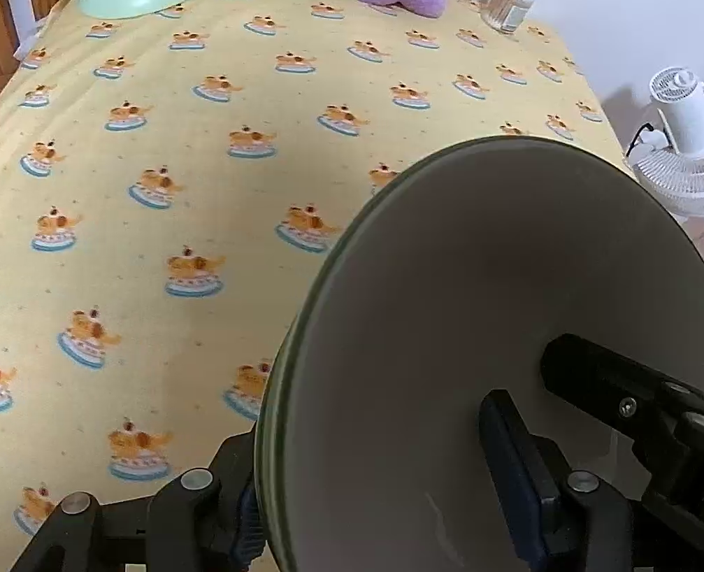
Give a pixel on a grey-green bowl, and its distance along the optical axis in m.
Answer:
(456, 328), 0.111 m

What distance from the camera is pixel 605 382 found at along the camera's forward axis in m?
0.098

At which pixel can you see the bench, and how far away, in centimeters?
(261, 90), 34.8 centimeters

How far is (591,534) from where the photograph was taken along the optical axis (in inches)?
2.25

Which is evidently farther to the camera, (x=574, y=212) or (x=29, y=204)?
(x=29, y=204)

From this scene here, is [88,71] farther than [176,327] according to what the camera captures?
Yes

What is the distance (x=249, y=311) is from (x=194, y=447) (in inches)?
3.57

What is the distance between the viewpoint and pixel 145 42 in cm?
35.1

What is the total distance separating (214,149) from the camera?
310mm

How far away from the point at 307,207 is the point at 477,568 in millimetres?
256

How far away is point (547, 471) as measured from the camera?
78 millimetres

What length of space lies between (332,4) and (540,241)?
473mm

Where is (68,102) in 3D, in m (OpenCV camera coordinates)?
(-0.261, -0.163, 0.300)

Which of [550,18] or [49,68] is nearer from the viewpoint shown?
[49,68]

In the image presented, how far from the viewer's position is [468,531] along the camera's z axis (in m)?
0.106

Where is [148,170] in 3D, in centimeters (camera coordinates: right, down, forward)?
(-15.5, -8.5, 29.0)

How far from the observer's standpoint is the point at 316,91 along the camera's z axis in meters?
0.361

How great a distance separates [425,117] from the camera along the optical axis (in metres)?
0.377

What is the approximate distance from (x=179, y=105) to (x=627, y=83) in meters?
0.827
